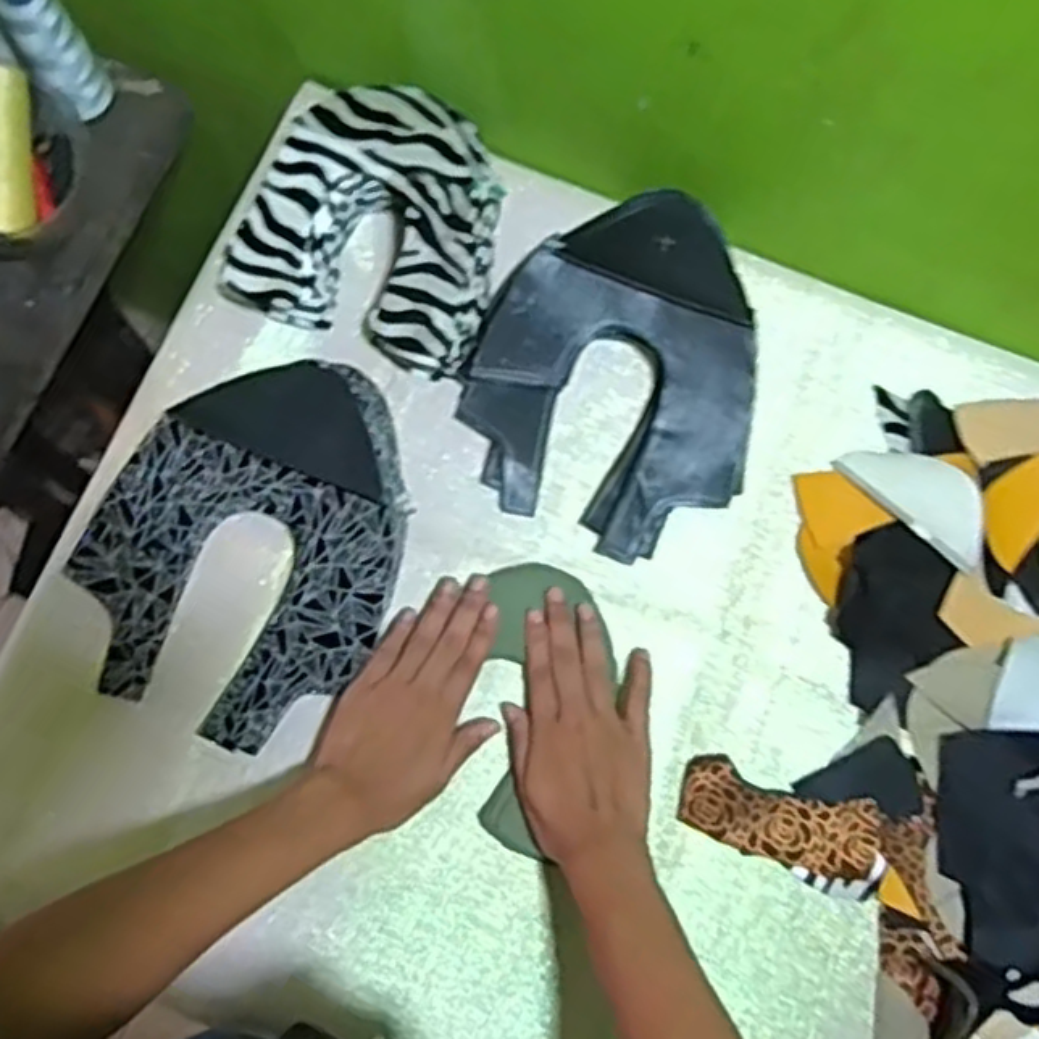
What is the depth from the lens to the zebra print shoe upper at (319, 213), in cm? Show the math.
Edges: (243, 211), (489, 302)
True size across the line of sight ≈ 17.6 cm
Apparent size = √((489 - 243)² + (302 - 211)²) = 262 px
Focal length ≈ 1000 px
Depth = focal length · true size / apparent size = 1000 · 17.6 / 262 = 67.2 cm
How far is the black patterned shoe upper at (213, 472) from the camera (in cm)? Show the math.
Edges: (253, 372), (253, 754)
True size across the line of sight ≈ 24.4 cm
Apparent size = 754 - 372 = 382 px
Depth = focal length · true size / apparent size = 1000 · 24.4 / 382 = 63.9 cm
